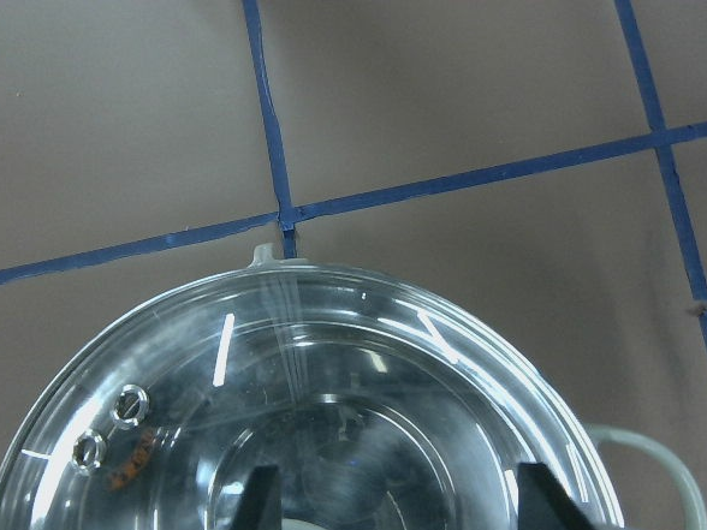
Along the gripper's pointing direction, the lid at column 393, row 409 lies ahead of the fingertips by 4.9 in.
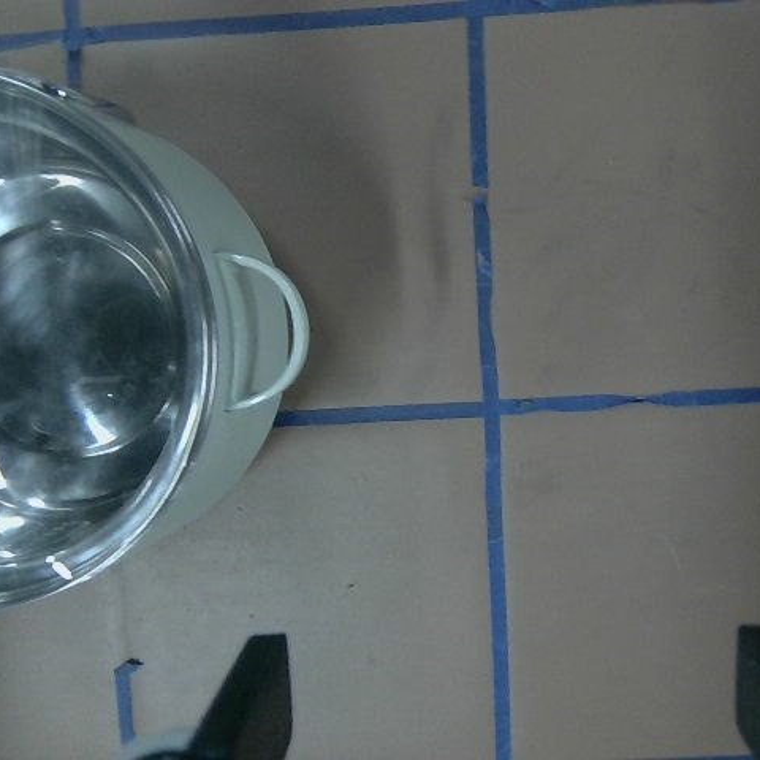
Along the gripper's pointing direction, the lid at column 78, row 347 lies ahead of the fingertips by 10.2 in.
